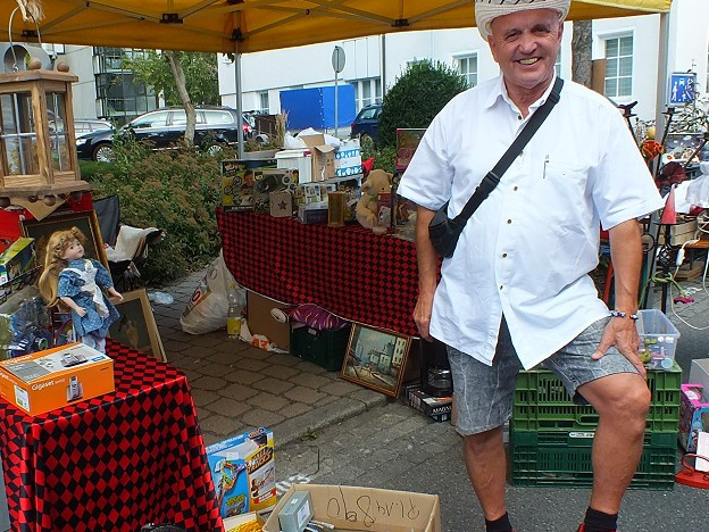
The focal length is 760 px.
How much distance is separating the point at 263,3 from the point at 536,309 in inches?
136

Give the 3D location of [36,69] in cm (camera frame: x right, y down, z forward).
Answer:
(-105, -64, 248)

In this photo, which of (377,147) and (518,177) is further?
(377,147)

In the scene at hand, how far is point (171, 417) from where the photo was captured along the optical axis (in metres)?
2.52

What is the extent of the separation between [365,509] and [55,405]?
1268 mm

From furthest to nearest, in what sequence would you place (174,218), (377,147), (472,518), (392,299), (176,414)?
(377,147), (174,218), (392,299), (472,518), (176,414)

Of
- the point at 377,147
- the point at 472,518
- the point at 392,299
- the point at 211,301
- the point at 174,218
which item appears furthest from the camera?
the point at 377,147

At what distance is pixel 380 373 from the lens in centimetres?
460

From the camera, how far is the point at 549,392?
3.55 metres

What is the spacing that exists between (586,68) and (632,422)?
7.68 m

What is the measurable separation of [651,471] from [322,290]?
7.40 ft

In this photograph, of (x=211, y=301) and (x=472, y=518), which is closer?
(x=472, y=518)

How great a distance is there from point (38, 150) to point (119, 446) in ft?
3.35

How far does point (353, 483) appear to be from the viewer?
3.51 metres

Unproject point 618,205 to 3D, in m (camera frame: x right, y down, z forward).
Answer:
(0.85, -0.19, 2.57)

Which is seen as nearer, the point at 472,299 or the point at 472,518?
the point at 472,299

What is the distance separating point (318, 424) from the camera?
411cm

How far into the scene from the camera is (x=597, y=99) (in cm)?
263

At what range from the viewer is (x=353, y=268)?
4700mm

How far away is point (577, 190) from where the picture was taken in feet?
8.37

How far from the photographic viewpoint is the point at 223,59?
39.4 metres

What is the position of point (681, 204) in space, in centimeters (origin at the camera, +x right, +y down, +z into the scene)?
(207, -38, 507)

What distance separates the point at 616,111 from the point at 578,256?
500 millimetres
